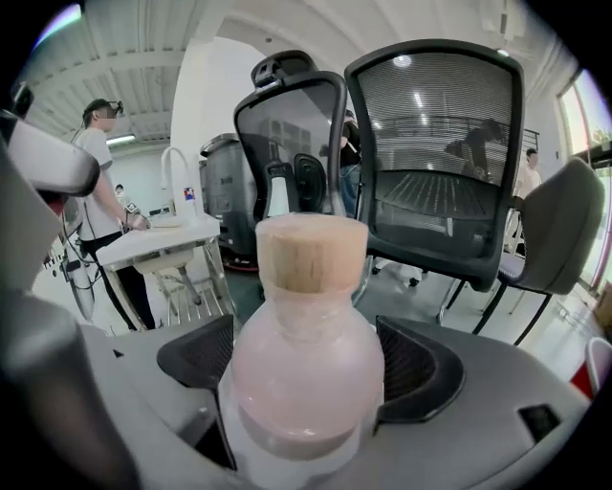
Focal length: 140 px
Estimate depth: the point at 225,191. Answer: 93.8 cm
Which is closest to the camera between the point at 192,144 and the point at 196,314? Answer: the point at 196,314
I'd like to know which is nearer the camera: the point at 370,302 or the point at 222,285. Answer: the point at 222,285
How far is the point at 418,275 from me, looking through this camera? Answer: 88.4 cm
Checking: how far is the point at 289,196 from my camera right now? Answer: 53.5 cm
